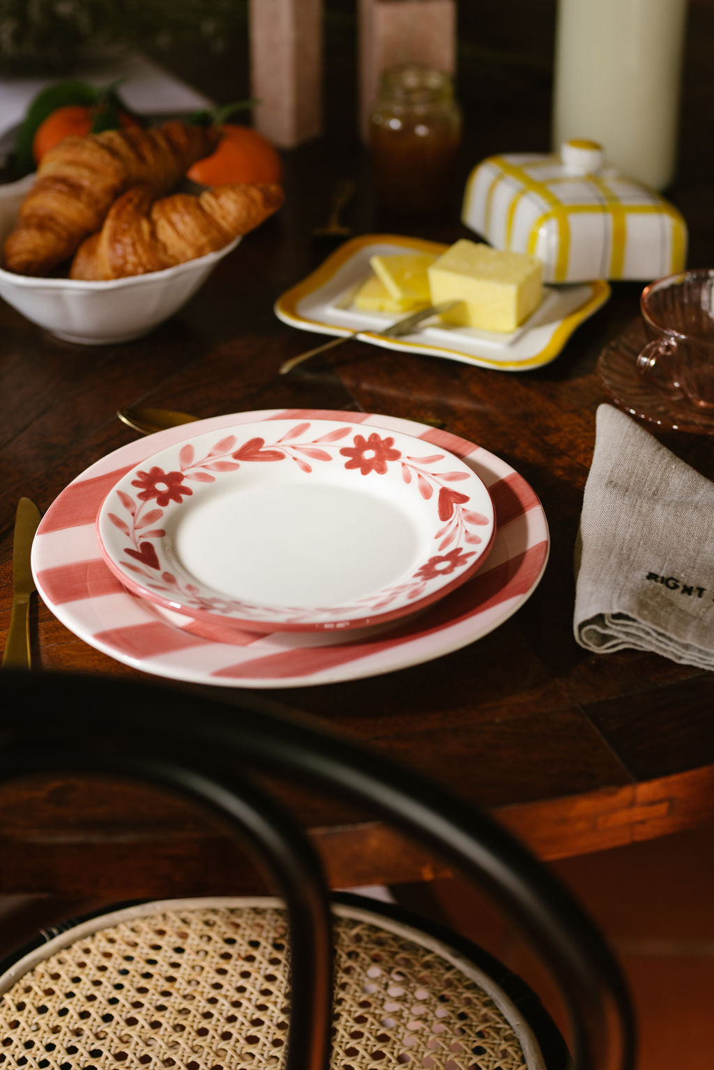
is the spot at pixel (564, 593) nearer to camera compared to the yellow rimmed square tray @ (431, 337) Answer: Yes.
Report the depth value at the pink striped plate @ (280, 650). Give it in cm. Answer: 74.7
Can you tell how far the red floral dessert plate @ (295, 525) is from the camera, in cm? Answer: 82.5
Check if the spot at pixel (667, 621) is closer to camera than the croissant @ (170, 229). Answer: Yes.
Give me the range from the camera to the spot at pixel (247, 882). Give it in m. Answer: 0.713
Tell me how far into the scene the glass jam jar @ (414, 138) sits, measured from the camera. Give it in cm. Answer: 124.2
